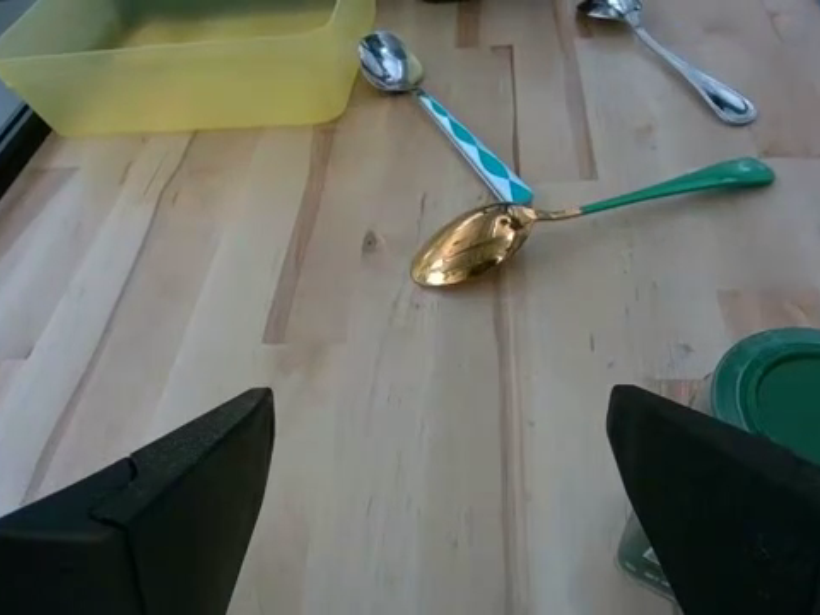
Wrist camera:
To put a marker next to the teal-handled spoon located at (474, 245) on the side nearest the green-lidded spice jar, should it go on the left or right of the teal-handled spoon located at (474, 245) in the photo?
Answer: Right.
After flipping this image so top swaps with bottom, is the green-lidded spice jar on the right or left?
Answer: Right.
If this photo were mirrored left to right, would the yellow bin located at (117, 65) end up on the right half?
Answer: Yes.
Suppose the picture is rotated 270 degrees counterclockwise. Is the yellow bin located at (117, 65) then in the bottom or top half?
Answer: Top.
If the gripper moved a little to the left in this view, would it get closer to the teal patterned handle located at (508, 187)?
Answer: No.
